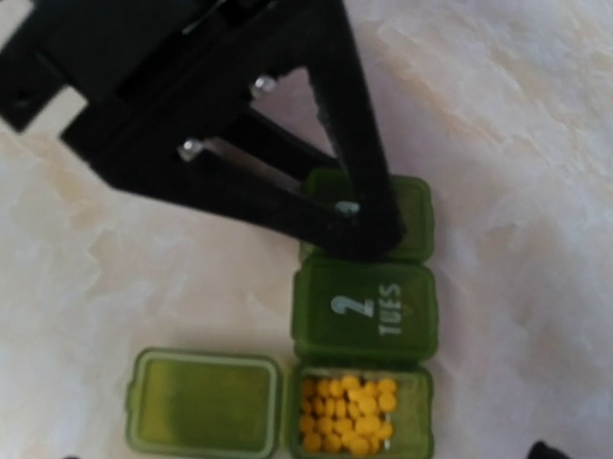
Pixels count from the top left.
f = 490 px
depth of the spot at <360, 28> relative to the spot at <342, 78>, how much more
(Unit: centimeters) Leave out the unit.
11.0
depth of the spot at <64, 161> relative to the spot at <356, 419>, how much more
(Unit: centimeters) Leave out the unit.
3.4
depth of the spot at <492, 43> relative to the spot at <243, 251>, how much more
(Unit: centimeters) Leave out the unit.
5.6
Distance of the spot at <243, 251> relative to the spot at <533, 70>? (Unit: centimeters) Leave out the unit.
16.4
Work out how far the spot at <533, 70> is from the camera's viewpoint. (Unit: centimeters) Leave out the unit.
21.5
How distant is the spot at <356, 419> from the spot at <64, 161>? (Unit: centimeters) Leave out the unit.
13.4
